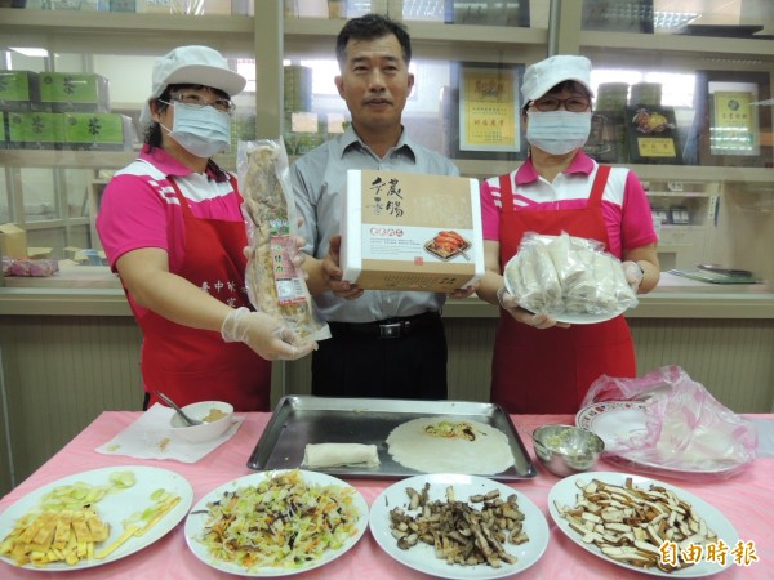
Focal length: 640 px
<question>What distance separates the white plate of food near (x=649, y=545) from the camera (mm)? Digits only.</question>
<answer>1030</answer>
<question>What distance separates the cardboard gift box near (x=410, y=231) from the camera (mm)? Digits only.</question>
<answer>1366</answer>
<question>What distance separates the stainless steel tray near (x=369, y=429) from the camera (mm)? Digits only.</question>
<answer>1451</answer>
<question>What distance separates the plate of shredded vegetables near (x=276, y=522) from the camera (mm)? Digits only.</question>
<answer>1069</answer>
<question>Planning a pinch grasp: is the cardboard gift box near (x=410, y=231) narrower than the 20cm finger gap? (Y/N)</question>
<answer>N.</answer>
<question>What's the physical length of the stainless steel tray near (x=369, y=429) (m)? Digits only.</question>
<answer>0.580</answer>
